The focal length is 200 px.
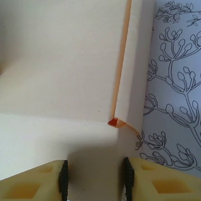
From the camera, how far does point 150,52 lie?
0.130m

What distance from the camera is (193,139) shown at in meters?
0.106

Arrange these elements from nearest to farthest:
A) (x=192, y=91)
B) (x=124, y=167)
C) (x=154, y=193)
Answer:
(x=154, y=193) < (x=124, y=167) < (x=192, y=91)

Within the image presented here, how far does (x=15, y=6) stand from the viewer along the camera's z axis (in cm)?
13.8

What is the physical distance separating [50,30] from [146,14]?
0.058m

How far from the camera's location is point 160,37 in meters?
0.130

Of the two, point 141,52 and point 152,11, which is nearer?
point 141,52

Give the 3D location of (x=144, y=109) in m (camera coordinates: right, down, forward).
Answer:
(0.027, 0.006, 0.121)

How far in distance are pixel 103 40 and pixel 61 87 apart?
3.3 cm

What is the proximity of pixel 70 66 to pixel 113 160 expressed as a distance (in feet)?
0.170

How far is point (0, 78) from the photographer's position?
4.80 inches

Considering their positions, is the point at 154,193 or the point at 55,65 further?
the point at 55,65

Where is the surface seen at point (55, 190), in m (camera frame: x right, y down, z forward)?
(-0.016, 0.032, 0.068)

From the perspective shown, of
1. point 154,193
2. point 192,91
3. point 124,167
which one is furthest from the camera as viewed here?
point 192,91

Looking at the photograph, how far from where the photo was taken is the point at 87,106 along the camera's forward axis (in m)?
0.094

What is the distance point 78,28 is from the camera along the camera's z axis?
10.8cm

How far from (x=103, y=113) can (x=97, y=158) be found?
2.0cm

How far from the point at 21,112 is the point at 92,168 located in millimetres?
51

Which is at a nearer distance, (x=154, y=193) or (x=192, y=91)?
(x=154, y=193)

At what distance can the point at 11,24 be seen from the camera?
133 millimetres

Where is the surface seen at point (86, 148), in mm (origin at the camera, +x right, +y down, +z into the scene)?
(-6, 22, 91)

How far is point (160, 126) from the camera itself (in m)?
0.114
